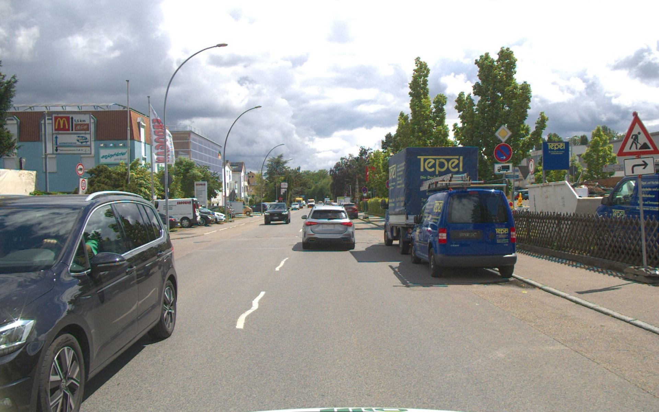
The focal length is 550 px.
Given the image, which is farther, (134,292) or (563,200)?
(563,200)

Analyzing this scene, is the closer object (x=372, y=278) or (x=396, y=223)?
(x=372, y=278)

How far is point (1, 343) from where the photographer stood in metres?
3.67

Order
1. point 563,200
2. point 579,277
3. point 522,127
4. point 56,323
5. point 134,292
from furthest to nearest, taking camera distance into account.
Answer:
point 522,127 > point 563,200 > point 579,277 > point 134,292 > point 56,323

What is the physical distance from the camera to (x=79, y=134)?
18736mm

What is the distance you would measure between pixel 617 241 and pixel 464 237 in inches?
138

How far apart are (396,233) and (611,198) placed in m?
7.07

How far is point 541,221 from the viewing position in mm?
16015

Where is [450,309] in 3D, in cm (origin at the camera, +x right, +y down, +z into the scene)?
(170, 149, 817)

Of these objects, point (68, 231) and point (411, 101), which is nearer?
point (68, 231)

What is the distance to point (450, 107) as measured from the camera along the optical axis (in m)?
32.1

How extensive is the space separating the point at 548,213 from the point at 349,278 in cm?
898

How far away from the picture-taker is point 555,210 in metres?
14.9

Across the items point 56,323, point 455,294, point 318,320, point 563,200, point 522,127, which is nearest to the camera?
point 56,323

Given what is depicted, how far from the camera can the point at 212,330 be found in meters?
6.78

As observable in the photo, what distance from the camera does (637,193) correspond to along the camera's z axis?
12.5 metres

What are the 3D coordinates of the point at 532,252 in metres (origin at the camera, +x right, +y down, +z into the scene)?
(5.59, 1.34, 15.64)

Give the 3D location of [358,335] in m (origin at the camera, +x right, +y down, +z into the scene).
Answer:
(0.27, 1.48, 6.51)

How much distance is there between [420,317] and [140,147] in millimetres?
54457

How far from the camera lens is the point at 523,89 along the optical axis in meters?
29.7

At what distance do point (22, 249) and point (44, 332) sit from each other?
96.3 inches

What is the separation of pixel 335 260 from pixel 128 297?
10541 millimetres

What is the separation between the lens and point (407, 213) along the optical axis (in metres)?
15.9
